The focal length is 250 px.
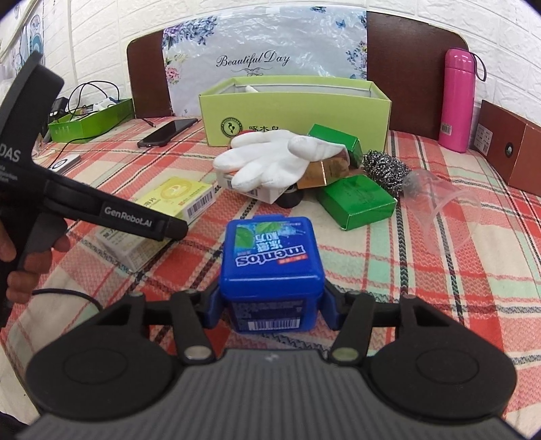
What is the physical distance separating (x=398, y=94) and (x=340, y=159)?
306 mm

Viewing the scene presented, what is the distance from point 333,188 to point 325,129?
8.9 centimetres

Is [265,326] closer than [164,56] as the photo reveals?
Yes

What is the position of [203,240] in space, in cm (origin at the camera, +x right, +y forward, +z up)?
(-6.1, 22.1, -1.9)

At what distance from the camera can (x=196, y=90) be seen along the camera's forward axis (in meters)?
0.544

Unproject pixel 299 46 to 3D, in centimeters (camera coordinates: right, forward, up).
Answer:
(5.7, 41.3, 34.3)

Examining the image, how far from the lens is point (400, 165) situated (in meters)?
0.253

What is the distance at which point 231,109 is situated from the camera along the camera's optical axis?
340 millimetres

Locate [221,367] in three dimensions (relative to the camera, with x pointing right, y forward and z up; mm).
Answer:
(-12, 51, -35)

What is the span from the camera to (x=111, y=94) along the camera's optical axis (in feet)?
2.125

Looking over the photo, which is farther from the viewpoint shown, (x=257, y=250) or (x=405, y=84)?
(x=405, y=84)

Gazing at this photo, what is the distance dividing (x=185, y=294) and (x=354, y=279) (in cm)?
13.4

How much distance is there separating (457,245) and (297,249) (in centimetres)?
18.6

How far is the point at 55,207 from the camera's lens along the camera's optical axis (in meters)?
0.097

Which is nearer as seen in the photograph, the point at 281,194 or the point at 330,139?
the point at 281,194

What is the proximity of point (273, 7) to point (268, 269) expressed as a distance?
1.734 ft

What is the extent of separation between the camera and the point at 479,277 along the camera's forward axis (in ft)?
0.545

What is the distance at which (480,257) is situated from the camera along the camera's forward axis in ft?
0.603

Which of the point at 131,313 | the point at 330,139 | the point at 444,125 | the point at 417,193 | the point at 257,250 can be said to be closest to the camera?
the point at 131,313

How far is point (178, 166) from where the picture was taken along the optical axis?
0.347m

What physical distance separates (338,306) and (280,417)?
0.064 metres

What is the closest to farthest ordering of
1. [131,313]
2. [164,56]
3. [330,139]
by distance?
[131,313]
[330,139]
[164,56]

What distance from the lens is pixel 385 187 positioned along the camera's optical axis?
25.9cm
